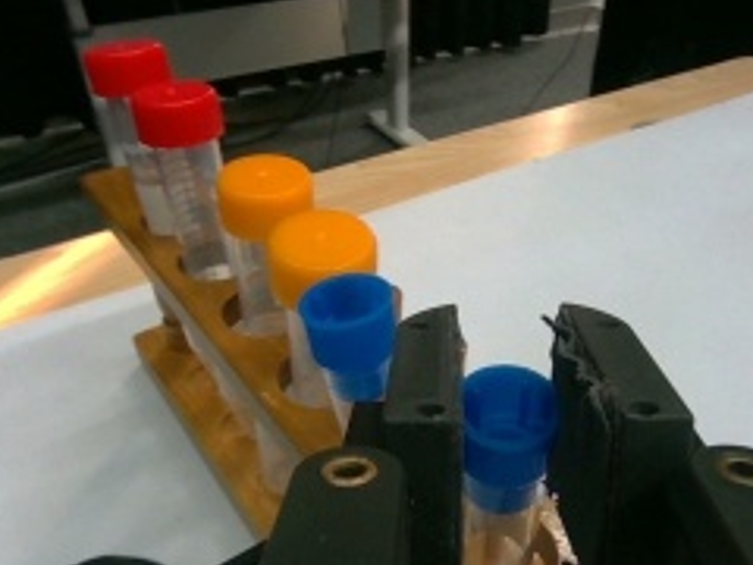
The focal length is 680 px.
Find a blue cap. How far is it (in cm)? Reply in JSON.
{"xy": [509, 393], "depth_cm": 9.7}
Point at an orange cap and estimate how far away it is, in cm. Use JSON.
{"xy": [318, 240], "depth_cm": 13.2}
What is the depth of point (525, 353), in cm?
30.2
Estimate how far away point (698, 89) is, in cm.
61.8
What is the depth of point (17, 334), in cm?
30.3
